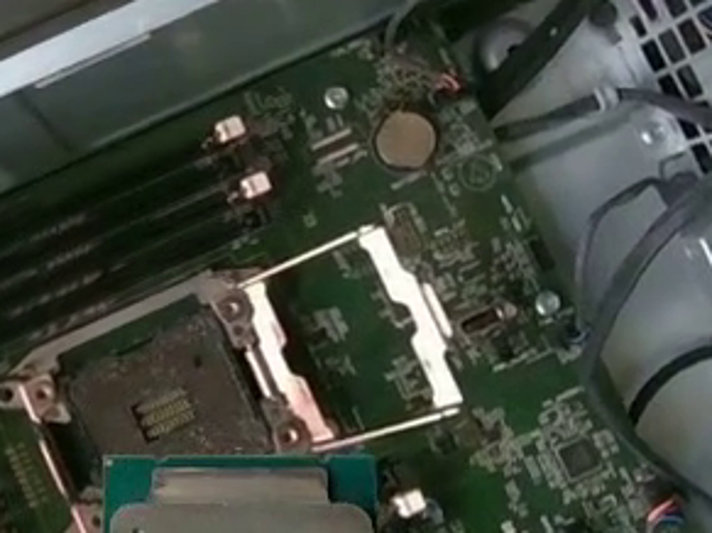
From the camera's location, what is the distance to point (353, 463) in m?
0.17

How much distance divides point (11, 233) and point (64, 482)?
0.283ft

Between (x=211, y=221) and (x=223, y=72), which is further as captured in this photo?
(x=211, y=221)

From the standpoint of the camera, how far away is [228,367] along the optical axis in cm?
32.7

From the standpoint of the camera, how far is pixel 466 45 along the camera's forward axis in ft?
1.20

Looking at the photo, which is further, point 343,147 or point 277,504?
point 343,147

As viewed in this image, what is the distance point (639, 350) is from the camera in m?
0.37

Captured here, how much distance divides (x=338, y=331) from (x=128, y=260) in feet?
0.25

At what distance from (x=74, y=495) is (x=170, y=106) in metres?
0.13

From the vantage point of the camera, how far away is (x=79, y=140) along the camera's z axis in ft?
0.99

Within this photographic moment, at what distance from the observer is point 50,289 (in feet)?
1.05

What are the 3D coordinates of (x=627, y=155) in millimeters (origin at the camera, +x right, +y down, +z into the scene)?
(96, -41, 370)

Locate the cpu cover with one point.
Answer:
(382,328)

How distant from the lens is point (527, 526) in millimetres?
346

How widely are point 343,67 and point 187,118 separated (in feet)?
0.19

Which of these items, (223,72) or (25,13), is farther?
(223,72)

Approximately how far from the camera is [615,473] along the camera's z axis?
352 mm

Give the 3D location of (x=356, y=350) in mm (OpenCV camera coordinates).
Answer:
(-1, 29, 338)
